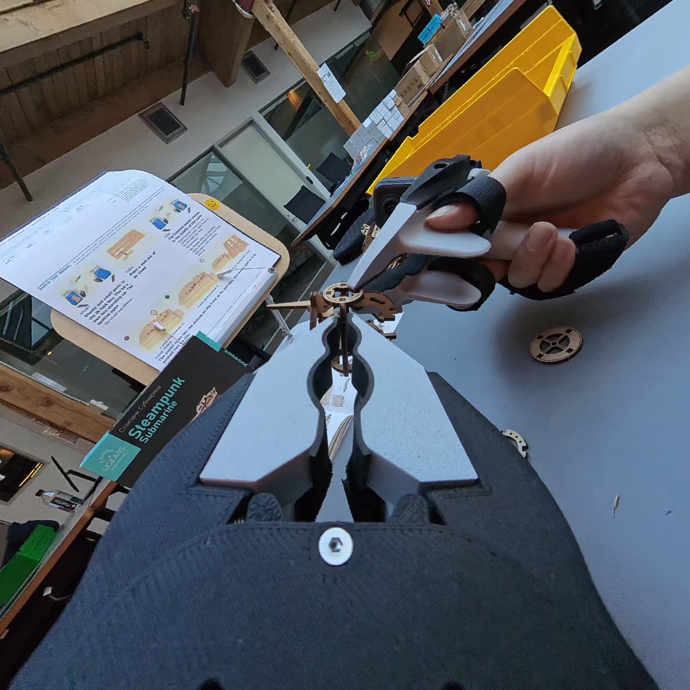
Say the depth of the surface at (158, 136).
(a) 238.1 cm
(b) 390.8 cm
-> (b) 390.8 cm
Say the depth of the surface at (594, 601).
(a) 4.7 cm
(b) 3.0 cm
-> (a) 4.7 cm
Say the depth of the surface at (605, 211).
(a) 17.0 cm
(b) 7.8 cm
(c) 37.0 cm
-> (a) 17.0 cm
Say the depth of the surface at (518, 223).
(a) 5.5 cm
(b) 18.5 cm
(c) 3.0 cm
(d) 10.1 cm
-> (b) 18.5 cm
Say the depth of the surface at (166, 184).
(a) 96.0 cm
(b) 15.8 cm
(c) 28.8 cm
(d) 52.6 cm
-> (d) 52.6 cm
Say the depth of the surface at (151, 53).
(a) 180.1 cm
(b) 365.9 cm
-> (b) 365.9 cm
